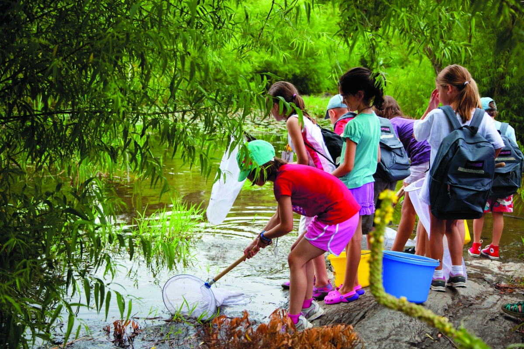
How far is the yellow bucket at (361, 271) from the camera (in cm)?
299.6
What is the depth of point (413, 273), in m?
2.582
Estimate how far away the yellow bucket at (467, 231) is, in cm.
351.2
